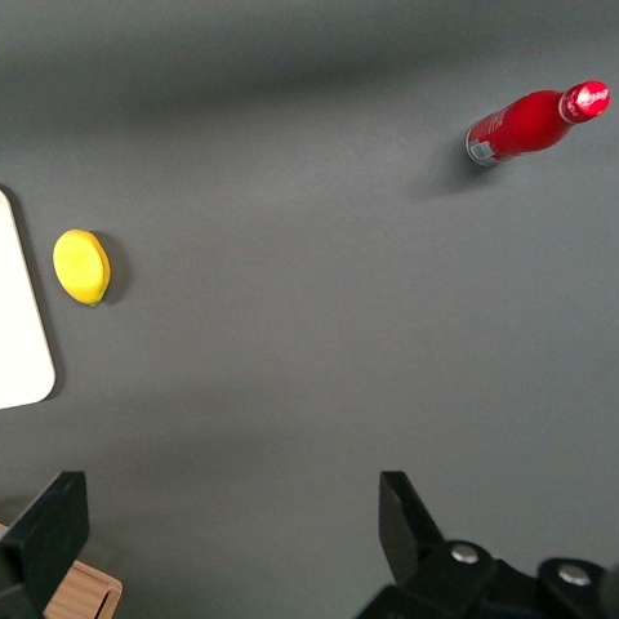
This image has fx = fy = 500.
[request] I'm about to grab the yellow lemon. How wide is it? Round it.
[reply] Around 6 centimetres.
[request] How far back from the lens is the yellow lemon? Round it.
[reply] Around 54 centimetres.
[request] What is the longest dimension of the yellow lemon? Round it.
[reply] Around 8 centimetres.
